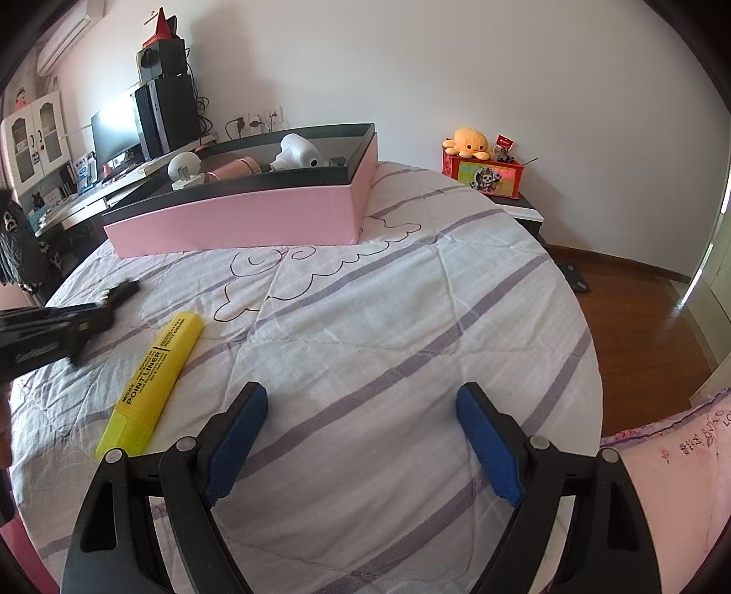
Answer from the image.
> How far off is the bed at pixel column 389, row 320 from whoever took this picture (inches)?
roughly 5.5 inches
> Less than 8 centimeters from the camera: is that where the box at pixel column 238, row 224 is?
no
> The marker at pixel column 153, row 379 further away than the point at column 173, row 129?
no
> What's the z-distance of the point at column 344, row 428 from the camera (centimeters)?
roughly 10.1 centimeters
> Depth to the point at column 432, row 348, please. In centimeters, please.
roughly 12.5 centimeters
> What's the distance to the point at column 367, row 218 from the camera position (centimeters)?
roughly 22.3 centimeters
